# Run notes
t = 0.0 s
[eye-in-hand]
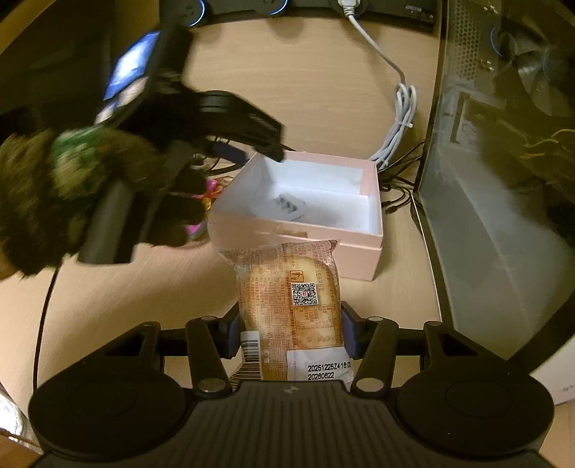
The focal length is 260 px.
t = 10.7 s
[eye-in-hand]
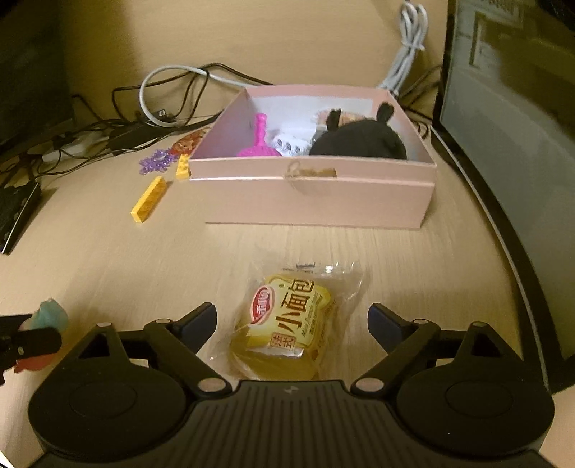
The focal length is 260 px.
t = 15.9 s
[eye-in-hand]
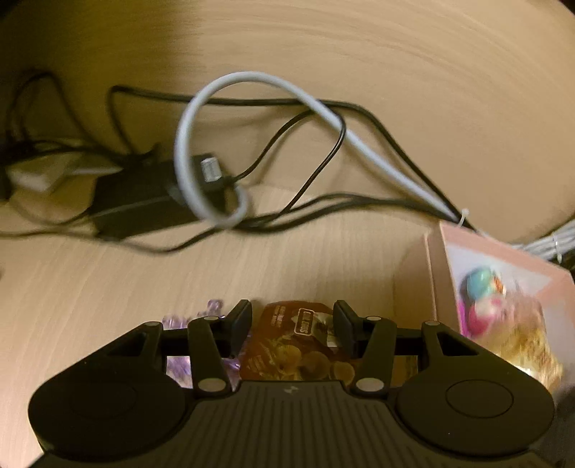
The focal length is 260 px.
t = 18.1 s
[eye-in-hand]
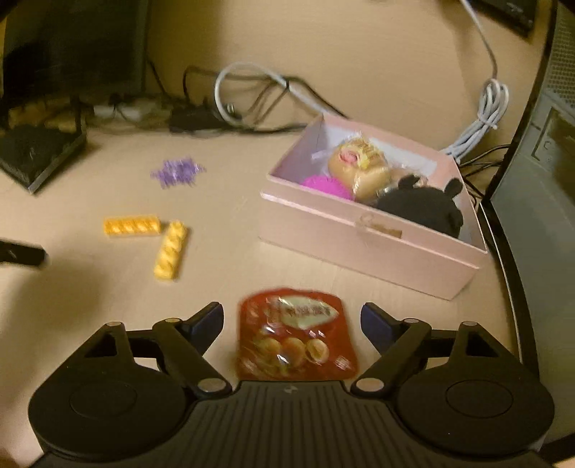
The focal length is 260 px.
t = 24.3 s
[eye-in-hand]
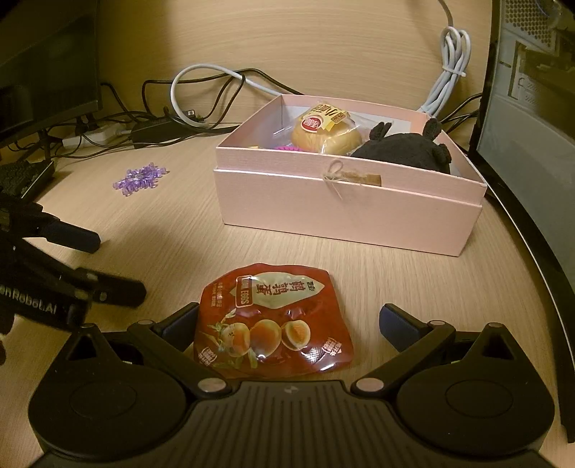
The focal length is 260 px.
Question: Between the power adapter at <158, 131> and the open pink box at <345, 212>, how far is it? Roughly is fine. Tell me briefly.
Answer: About 34 cm, straight-line.

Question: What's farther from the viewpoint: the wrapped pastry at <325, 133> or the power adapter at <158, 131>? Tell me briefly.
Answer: The power adapter is farther.

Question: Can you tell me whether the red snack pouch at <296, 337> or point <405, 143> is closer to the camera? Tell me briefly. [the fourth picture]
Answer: The red snack pouch at <296, 337>, it seems.

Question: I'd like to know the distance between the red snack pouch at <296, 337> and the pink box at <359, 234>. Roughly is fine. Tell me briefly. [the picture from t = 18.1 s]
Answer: Estimated: 10 cm.

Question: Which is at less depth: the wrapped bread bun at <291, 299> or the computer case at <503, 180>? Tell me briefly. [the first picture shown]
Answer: Going with the wrapped bread bun.

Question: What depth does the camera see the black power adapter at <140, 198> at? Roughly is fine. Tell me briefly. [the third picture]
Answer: Close to 17 cm.

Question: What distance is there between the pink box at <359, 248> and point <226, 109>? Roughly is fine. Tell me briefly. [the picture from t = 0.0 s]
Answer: Straight line: 19 cm.

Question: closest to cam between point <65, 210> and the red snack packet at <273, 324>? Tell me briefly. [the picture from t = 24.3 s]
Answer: The closer one is the red snack packet at <273, 324>.

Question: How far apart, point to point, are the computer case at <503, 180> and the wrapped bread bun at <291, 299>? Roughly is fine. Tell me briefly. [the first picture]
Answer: About 20 cm.

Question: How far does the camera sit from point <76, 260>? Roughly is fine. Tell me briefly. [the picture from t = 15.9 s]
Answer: Looks like 16 cm.

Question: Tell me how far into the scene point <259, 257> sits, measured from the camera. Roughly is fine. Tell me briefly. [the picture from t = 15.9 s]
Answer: Maybe 19 cm.

